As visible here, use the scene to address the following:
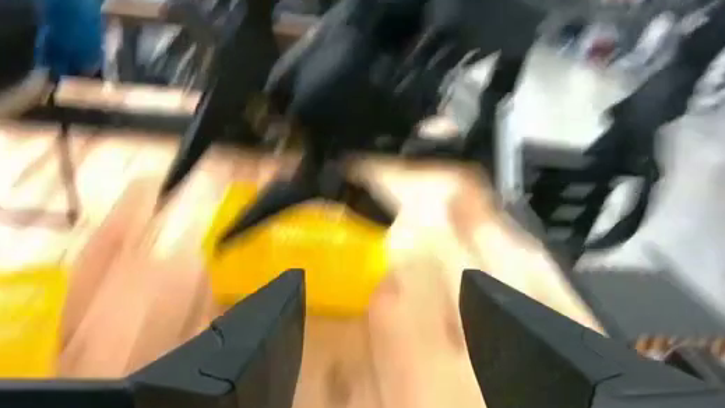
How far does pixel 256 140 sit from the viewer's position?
0.651 metres

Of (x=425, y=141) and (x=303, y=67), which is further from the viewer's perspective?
(x=425, y=141)

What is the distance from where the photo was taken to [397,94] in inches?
9.84

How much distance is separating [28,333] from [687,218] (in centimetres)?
342.2

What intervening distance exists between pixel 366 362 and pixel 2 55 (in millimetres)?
356

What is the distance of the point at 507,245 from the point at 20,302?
1.564 ft

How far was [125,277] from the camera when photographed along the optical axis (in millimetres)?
399

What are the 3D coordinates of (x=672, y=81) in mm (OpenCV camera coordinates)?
(449, -177, 666)

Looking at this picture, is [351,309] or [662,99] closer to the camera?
[351,309]

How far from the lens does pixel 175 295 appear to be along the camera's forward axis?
39.0 centimetres

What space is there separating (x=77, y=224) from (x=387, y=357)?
1.116 ft

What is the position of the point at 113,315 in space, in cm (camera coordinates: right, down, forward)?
(-20.4, 9.1, 36.1)

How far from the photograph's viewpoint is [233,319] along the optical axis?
0.246 feet

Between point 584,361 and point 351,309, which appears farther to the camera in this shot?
point 351,309

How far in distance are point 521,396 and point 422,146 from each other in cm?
66.8

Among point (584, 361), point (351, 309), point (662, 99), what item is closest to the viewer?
point (584, 361)

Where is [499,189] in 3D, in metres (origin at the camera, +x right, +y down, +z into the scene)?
(0.201, -0.021, 0.674)

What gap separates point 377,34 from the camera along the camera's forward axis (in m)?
0.240

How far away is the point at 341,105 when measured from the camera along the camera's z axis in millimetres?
244

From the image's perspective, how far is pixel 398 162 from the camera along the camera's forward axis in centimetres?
70.1

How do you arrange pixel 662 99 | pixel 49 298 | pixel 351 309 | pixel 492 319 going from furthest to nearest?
pixel 662 99
pixel 351 309
pixel 49 298
pixel 492 319

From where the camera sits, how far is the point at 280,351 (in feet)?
0.253

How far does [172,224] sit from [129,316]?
13.5 centimetres
